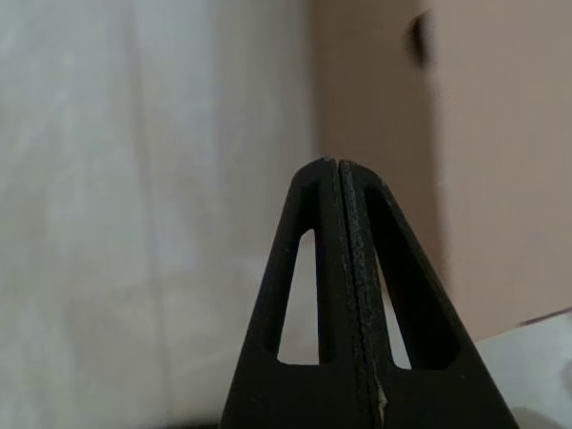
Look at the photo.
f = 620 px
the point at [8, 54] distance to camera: 36 centimetres
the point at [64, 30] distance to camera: 36 centimetres
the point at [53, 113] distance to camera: 38 centimetres
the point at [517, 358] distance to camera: 55 centimetres
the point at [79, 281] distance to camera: 41 centimetres
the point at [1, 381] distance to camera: 40 centimetres
